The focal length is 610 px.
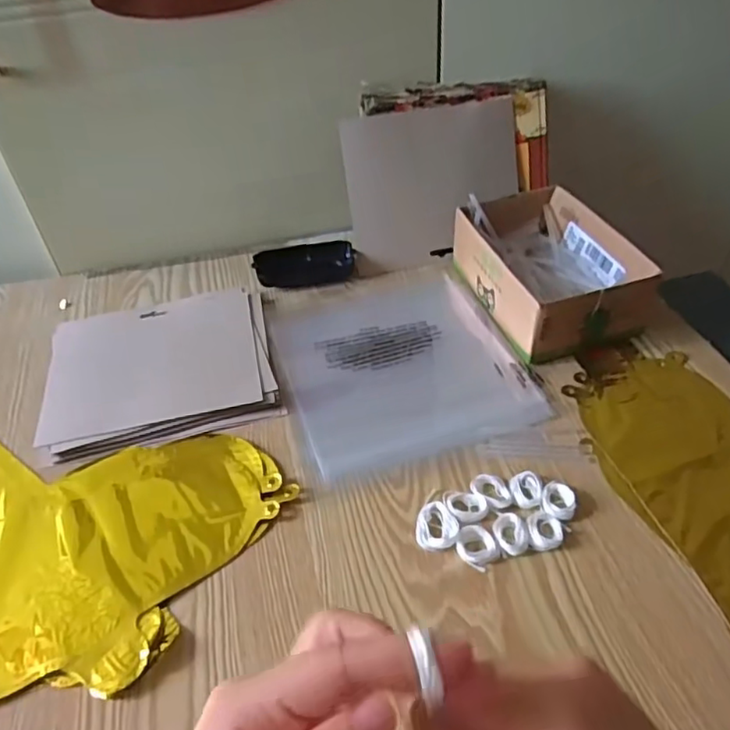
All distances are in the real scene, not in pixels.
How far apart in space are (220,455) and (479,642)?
250 millimetres

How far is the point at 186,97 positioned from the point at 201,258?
180 millimetres

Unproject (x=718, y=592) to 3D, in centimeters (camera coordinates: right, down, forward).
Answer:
(23.3, 15.0, 40.2)

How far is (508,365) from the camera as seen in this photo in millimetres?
566

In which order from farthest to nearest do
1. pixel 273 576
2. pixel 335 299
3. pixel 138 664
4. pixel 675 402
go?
1. pixel 335 299
2. pixel 675 402
3. pixel 273 576
4. pixel 138 664

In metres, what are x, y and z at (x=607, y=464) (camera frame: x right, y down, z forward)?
(0.192, 0.078, 0.482)

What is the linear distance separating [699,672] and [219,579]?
0.313 meters

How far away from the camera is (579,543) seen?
433 millimetres

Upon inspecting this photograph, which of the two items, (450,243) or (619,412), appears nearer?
(619,412)

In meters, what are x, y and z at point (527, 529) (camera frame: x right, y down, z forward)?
(0.116, 0.117, 0.437)

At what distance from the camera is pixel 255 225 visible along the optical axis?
77.2 centimetres

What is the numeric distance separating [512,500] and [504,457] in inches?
1.74

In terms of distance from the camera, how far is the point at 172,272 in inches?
28.35

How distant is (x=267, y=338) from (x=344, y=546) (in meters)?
0.242

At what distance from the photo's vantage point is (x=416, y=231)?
27.50 inches

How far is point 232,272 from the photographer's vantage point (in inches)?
28.11

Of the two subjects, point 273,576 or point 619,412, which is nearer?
point 273,576

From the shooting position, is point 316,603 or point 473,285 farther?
point 473,285

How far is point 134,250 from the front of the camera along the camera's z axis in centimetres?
71.5

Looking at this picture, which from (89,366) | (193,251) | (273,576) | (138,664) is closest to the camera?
(138,664)

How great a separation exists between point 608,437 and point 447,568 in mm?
182

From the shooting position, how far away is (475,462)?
19.32 inches

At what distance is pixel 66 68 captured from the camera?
0.596 m
